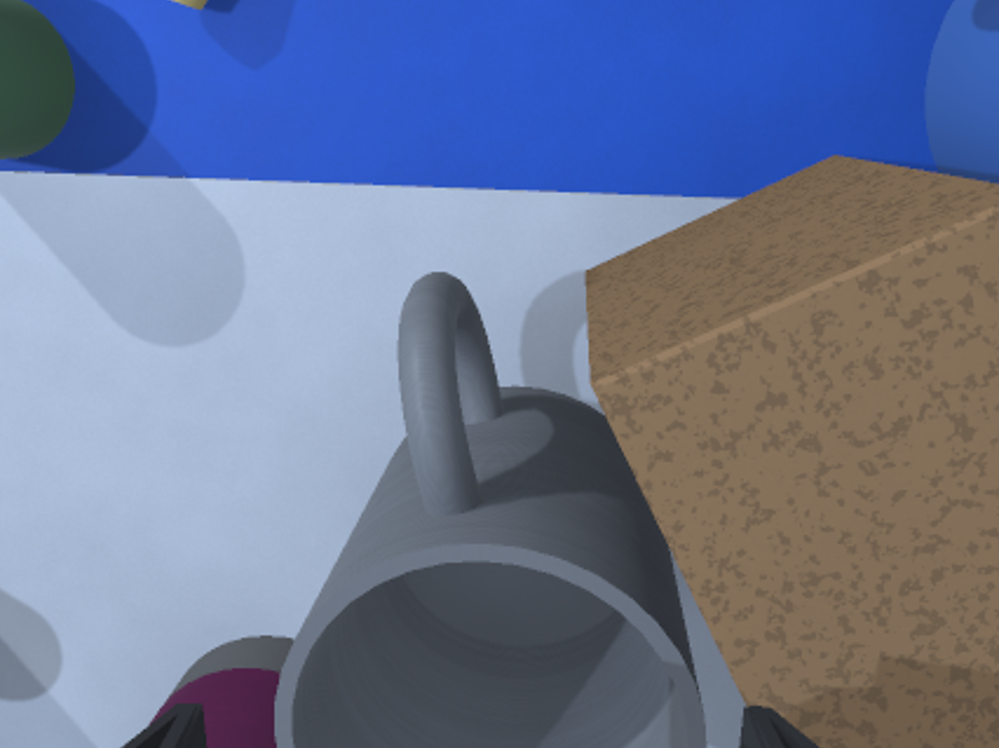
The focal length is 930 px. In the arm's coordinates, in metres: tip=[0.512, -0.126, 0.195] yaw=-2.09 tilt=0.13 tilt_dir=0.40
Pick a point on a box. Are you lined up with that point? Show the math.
Box: at (899, 472)
Where the gripper would land: (524, 427)
Offset right in the picture ≈ 0.055 m
Offset up in the picture ≈ 0.027 m, ignoring height (the point only appears below the landing spot because of the viewpoint)
Picture right, in the arm's axes = (cos(yaw), sin(yaw)) = (cos(-2.09), sin(-2.09)) = (-0.496, -0.868)
Picture up, in the arm's axes = (-sin(yaw), cos(yaw)) = (0.868, -0.496)
Move = offset right × picture right + offset up × picture up = 0.055 × (-0.496, -0.868) + 0.027 × (0.868, -0.496) = (-0.004, -0.061) m
Goal = tip + move = (0.512, -0.126) + (-0.004, -0.061) = (0.508, -0.187) m
Distance to move = √((-0.004)² + (-0.061)²) = 0.061 m
Lined up (within 0.02 m)? 0.061 ≥ 0.02, so no
